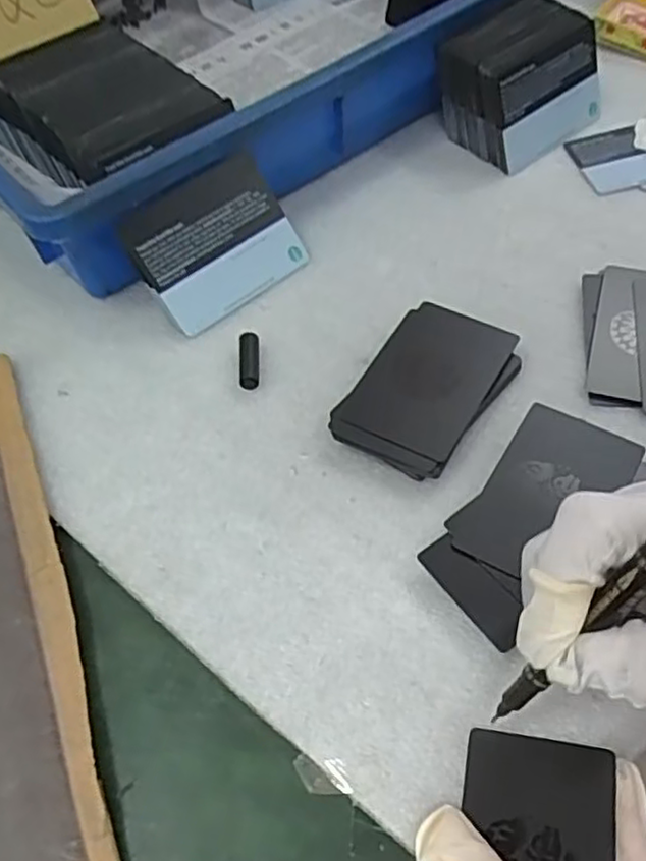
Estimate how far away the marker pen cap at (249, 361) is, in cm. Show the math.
Edge pixels: (249, 331), (249, 391)
True size ≈ 3.0 cm
Size in the image = 391 − 331 = 60 px
Focal length ≈ 680 px
Distance = focal length × true size ÷ size in the image = 680 × 3.0 ÷ 60 = 34.0 cm
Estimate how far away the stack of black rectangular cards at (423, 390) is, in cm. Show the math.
Edge pixels: (476, 319), (377, 459)
True size ≈ 8.3 cm
Size in the image = √((476 − 377)² + (459 − 319)²) = 171 px
Distance = focal length × true size ÷ size in the image = 680 × 8.3 ÷ 171 = 33.0 cm
